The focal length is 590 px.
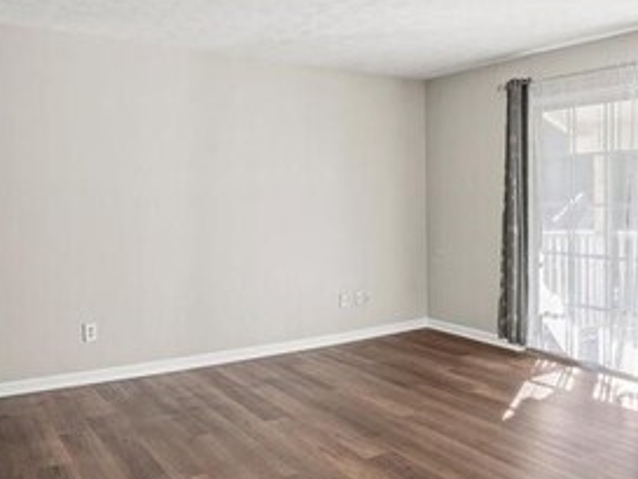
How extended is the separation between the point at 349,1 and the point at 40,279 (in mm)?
2690

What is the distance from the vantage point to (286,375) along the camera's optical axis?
4.38 m

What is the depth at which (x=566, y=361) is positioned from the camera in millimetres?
4824

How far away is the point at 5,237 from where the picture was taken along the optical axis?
3.68 meters

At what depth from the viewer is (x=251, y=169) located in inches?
188

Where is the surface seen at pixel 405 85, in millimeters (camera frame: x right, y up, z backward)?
(801, 1530, -5725)

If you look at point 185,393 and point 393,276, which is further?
point 393,276

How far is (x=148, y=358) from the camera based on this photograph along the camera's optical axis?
4.32 metres

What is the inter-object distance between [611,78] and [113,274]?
3839mm

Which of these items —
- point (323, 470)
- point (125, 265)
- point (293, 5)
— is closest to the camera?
point (323, 470)

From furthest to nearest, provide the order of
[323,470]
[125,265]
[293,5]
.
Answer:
[125,265] > [293,5] > [323,470]

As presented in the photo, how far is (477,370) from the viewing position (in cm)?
458

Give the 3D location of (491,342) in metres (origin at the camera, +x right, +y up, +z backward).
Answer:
(1.46, -0.86, -5.39)

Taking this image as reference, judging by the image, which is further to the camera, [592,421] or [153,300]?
[153,300]

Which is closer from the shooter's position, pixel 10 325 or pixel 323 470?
pixel 323 470

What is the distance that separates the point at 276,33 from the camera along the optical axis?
4.05 m

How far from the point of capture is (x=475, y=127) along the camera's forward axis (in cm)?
539

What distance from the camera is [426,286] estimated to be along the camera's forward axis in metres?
6.01

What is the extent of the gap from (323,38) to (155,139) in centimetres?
145

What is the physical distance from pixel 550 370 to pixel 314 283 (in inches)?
76.1

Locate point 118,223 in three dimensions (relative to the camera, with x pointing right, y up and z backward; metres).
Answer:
(-1.48, 0.13, -4.12)

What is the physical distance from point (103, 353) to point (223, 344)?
37.4 inches

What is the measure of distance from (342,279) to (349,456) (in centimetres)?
248
